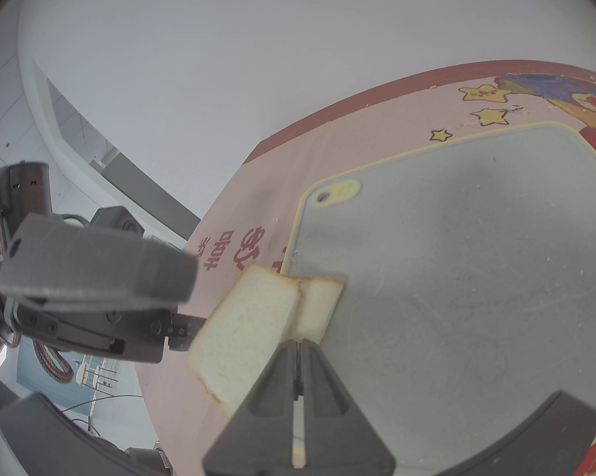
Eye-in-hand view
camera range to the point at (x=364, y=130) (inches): 8.1
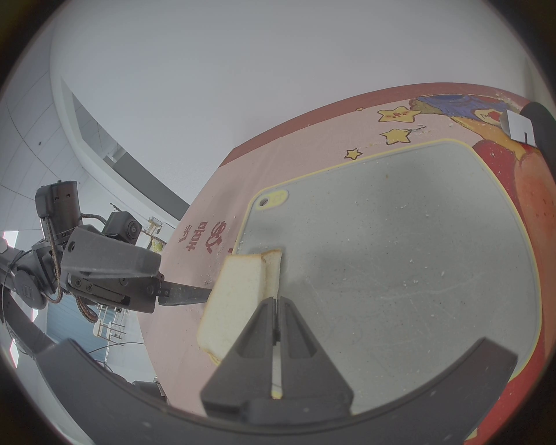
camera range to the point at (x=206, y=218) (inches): 10.7
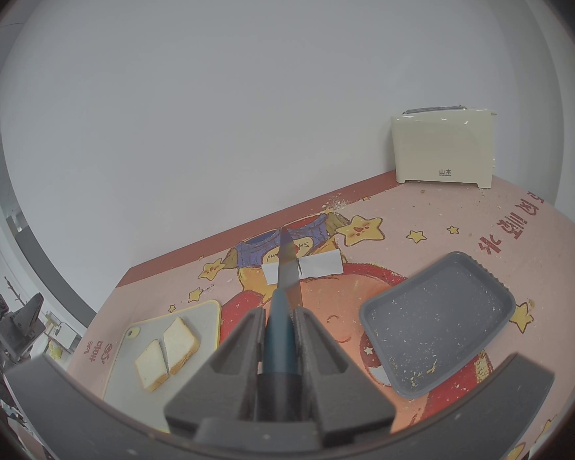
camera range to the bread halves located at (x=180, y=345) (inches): 7.4
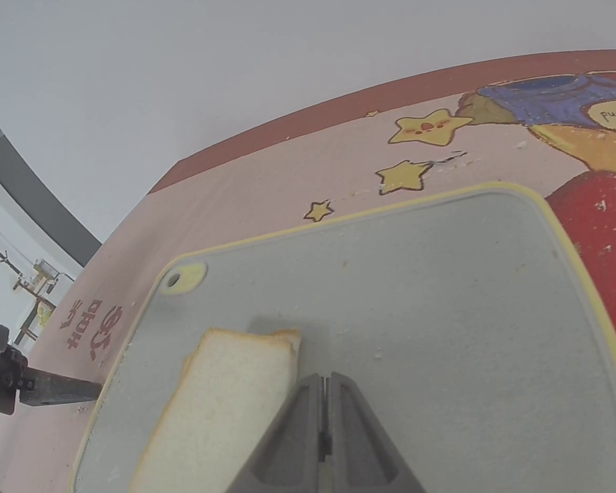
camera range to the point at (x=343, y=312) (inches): 4.7
